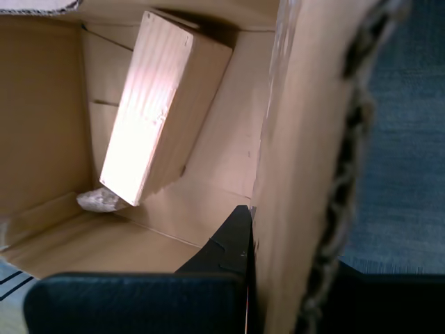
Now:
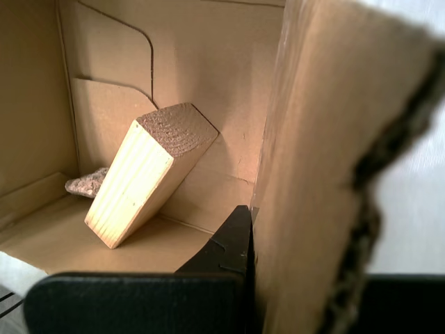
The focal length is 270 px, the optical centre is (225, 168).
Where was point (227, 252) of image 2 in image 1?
on the gripper
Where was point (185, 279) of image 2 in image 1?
on the gripper
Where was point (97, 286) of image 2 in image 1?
on the gripper
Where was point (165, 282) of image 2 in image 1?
on the gripper
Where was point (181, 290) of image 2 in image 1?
on the gripper
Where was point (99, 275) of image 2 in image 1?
on the gripper
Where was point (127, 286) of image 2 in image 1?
on the gripper
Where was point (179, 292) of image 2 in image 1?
on the gripper
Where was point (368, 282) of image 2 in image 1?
on the gripper
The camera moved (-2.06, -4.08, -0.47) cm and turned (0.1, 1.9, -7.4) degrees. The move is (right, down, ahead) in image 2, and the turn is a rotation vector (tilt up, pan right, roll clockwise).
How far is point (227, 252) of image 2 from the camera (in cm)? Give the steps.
Same point in image 1: it moves with the camera, so can't triangulate
Depth ≈ 6.6 cm
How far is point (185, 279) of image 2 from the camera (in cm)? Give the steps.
Same point in image 1: it moves with the camera, so can't triangulate
Depth ≈ 3.4 cm
